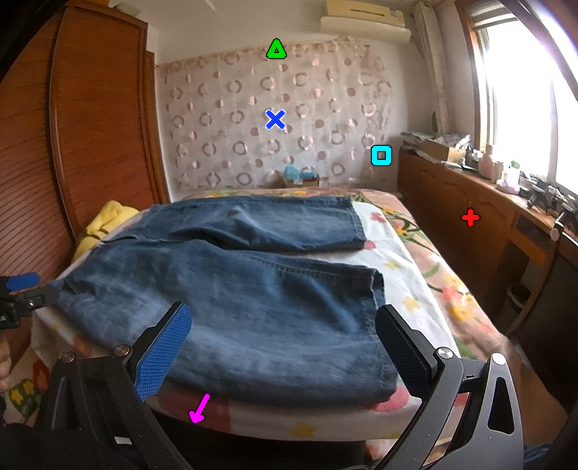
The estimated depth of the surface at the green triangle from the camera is 153 centimeters.
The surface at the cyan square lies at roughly 195 centimeters from the camera.
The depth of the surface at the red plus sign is 101 centimeters.
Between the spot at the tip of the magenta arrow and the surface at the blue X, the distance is 218 centimeters.
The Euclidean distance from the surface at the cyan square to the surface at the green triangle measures 149 centimeters.
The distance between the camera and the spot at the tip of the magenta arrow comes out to 13 centimeters.
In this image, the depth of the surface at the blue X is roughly 190 centimeters.
